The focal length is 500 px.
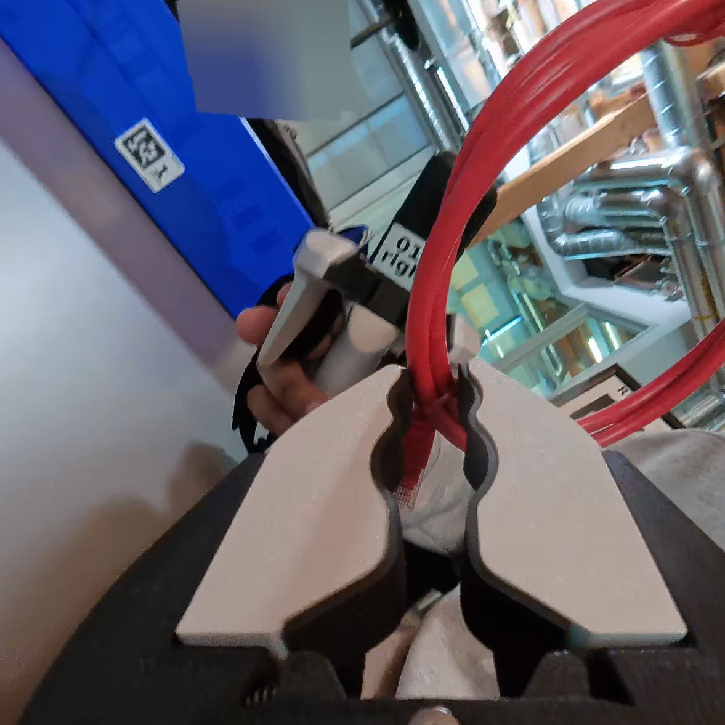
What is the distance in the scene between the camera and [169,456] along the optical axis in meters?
0.224

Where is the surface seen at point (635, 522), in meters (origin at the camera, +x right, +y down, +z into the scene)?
(0.044, 0.026, 0.071)

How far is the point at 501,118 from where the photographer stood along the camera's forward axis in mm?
103

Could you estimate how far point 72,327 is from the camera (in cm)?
23.0

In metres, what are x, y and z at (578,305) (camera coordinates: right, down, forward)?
(2.023, -0.517, 4.382)

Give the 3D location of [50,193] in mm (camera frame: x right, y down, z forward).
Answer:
(-157, -85, 297)

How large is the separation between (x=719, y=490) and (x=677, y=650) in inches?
12.80

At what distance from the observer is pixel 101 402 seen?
0.210m

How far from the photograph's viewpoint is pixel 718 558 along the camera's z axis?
0.063 metres

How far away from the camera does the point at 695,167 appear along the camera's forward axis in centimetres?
226.0

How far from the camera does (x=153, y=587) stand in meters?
0.073

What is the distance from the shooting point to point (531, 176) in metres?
2.930

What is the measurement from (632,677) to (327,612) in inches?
1.53

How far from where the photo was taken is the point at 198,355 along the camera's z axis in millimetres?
331
